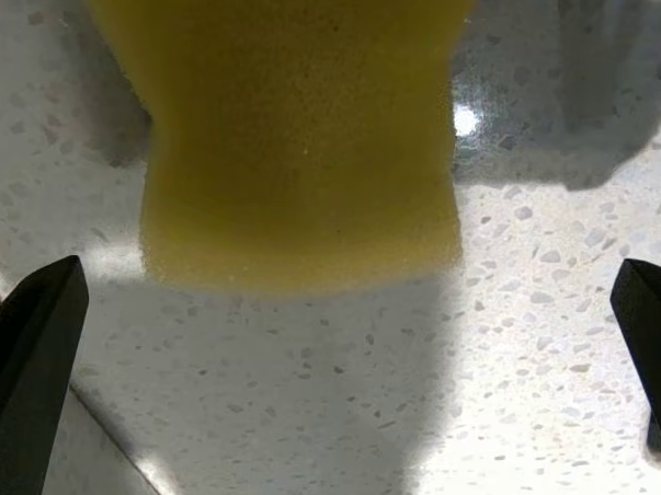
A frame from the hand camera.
Prompt: Guess how far the surface at (75, 400) is from the lens. In cm, please.
Response: 19.1 centimetres.

Prompt: How far is the surface at (523, 123) from me, looking through this camera (cm)?
Response: 13.7 centimetres.

Prompt: depth of the surface at (511, 186)
In cm, please.
Response: 14.6 centimetres.

Prompt: In terms of distance from the camera, by what margin does the surface at (530, 393) exceed the surface at (654, 43) (cm)?
Response: 6.7 centimetres.

